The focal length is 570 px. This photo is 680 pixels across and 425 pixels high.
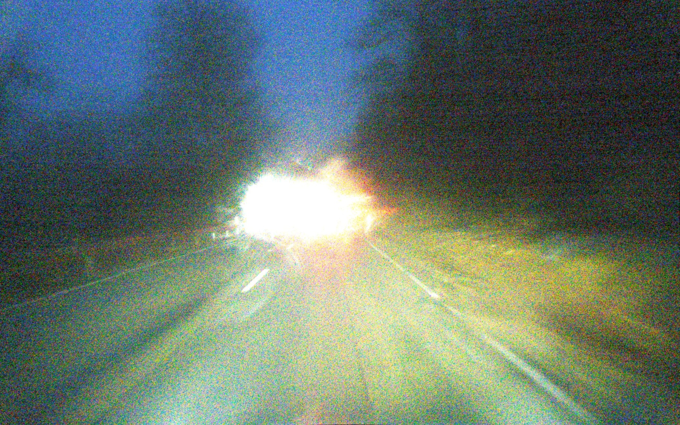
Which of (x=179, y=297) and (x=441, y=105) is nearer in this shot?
(x=179, y=297)

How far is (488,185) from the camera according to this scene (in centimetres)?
2443

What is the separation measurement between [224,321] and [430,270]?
271 inches

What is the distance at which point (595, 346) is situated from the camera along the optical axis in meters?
6.00

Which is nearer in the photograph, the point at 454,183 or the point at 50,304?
the point at 50,304

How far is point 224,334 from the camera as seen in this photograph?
7.24 metres

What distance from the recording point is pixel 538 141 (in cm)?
1900

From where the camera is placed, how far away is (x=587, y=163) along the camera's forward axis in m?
16.0

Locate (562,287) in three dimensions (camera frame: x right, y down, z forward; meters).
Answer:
(3.51, 1.21, 9.22)

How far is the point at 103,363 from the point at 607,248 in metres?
8.07

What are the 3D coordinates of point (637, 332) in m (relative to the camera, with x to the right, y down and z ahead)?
(3.40, 1.37, 6.66)

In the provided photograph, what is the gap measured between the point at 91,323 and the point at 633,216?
35.2ft

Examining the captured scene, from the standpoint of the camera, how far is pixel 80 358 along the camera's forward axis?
6338 mm

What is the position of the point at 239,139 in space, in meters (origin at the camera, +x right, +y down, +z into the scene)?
(-11.10, -6.93, 60.11)

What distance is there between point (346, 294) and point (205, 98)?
37534 millimetres

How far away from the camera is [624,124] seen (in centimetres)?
1315

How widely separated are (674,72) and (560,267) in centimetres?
504

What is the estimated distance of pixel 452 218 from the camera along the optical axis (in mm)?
34457

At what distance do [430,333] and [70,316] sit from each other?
17.3 feet

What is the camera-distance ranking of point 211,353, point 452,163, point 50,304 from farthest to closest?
point 452,163
point 50,304
point 211,353

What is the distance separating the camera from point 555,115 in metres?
16.8

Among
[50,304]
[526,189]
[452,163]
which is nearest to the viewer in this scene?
[50,304]

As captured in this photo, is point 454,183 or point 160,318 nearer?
point 160,318
